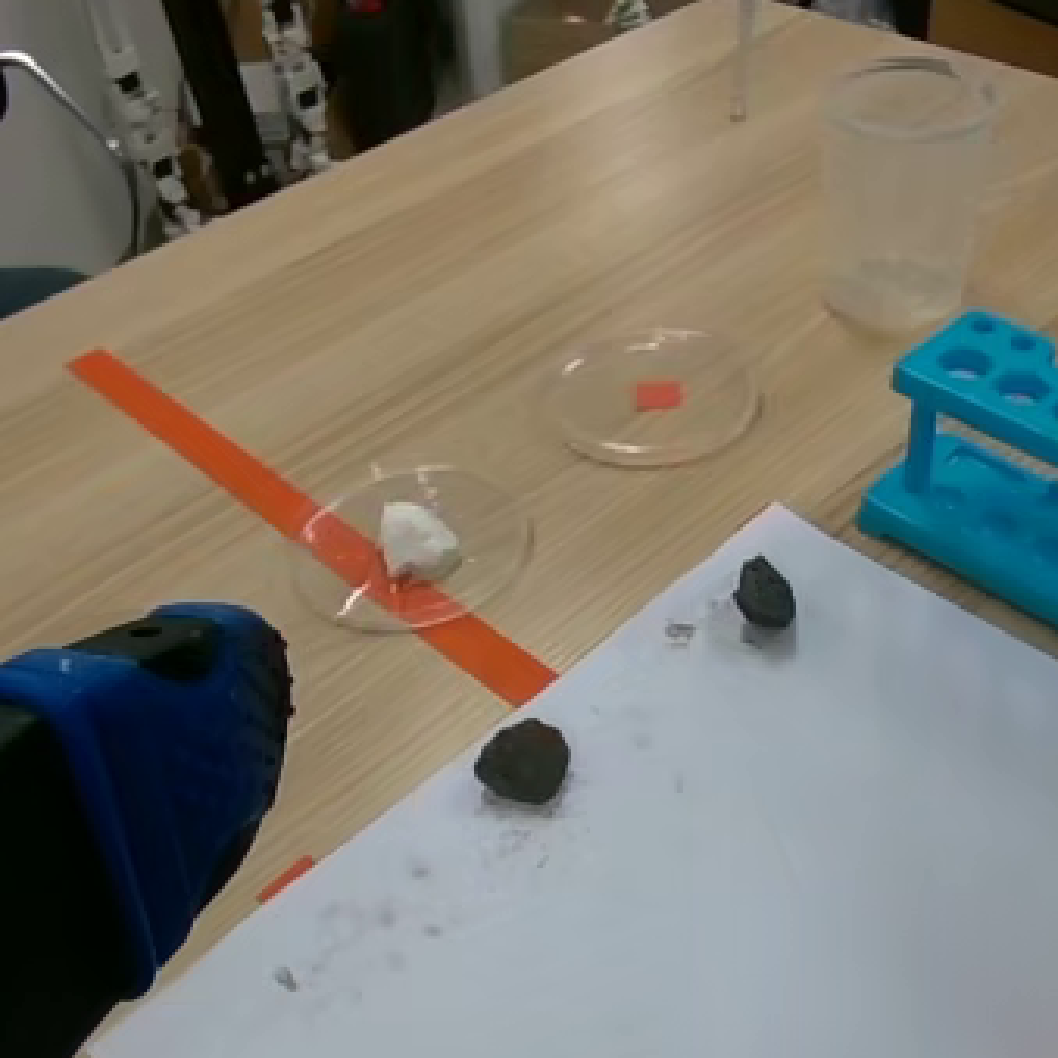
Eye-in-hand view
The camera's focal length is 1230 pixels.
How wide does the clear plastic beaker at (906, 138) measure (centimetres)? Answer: It's about 6.5 centimeters across.
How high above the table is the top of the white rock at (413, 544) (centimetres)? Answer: It reaches 1.7 centimeters.
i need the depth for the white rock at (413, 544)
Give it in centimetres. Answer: About 45.4 centimeters.
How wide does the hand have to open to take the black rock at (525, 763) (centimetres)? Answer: Probably around 2.6 centimeters.
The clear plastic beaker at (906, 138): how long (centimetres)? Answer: close to 11.5 centimeters
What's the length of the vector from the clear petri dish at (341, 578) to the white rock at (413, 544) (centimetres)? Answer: I'd say 3.1 centimeters.
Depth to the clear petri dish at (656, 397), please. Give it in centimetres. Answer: Estimated at 53.0 centimeters.
